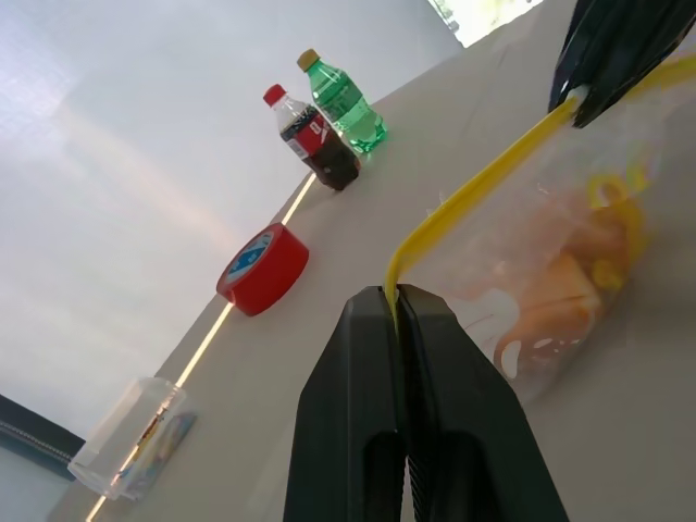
[request] Camera distance of pixel (x=620, y=95)?
[reply] The depth is 0.136 m.
[request] Tell me how far into the scene pixel (x=644, y=213) sits, measured from the camera.
[reply] 0.205 m.
[request] Is pixel (x=422, y=386) set back farther from the camera than pixel (x=62, y=307)? (Y/N)
[reply] N
[request] Checking: how far is pixel (x=154, y=147) from my camera right now?
[reply] It's about 0.804 m away.
